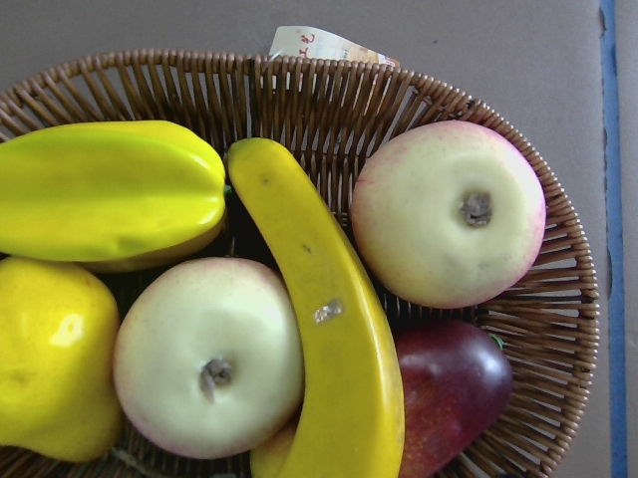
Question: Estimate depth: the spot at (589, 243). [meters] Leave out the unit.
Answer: 0.265

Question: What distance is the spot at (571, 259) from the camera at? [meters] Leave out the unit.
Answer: 0.226

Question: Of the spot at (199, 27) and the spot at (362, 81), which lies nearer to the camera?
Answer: spot at (362, 81)

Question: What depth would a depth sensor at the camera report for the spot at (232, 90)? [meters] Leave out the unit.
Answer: 0.219

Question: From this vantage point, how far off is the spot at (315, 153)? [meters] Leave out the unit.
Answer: 0.244

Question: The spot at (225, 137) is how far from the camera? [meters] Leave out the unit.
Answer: 0.234

